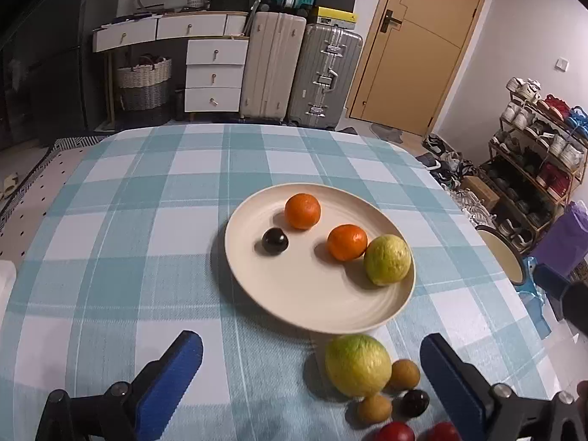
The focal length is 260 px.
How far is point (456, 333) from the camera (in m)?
0.292
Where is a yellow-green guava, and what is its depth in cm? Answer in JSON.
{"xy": [387, 260], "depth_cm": 27.5}
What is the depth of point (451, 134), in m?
2.330
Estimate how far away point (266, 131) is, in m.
0.531
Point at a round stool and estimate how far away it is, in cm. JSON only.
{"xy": [503, 255], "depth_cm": 85.4}
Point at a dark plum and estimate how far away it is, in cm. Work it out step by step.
Location: (275, 241)
Edges: (267, 230), (282, 252)
Size in pixels = sqrt((282 - 267)^2 + (252 - 230)^2) = 27 px
Real size ≈ 3.0 cm
Distance from the camera = focal length * real size / size in pixels = 260 * 3.0 / 27 = 28.9 cm
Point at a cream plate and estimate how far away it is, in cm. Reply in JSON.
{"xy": [301, 289], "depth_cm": 28.2}
